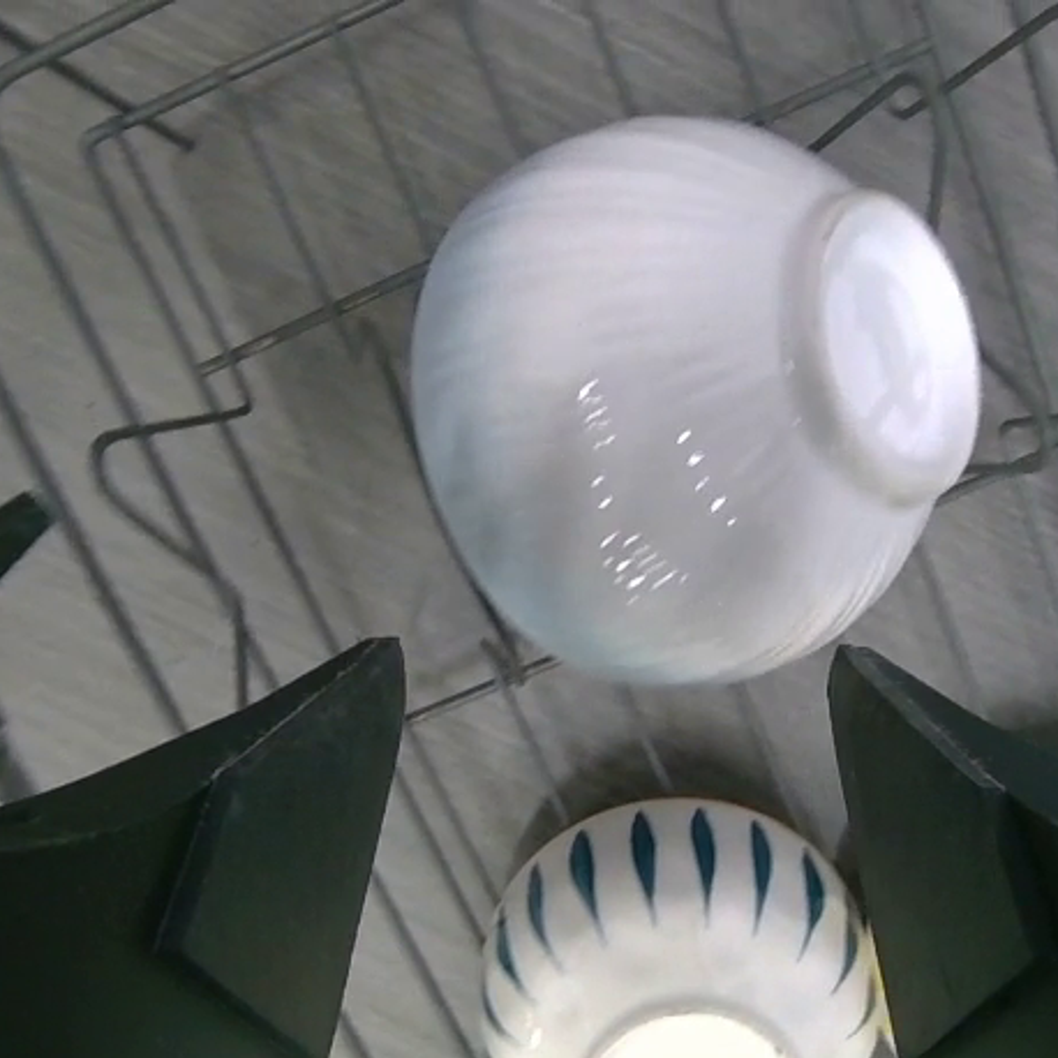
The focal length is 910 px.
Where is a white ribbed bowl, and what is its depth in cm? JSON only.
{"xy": [696, 380], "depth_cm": 14.5}
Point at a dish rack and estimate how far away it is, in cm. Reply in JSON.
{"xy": [895, 70], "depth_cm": 24.2}
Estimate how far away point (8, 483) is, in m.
0.266
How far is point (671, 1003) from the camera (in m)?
0.211
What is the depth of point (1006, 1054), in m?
0.081
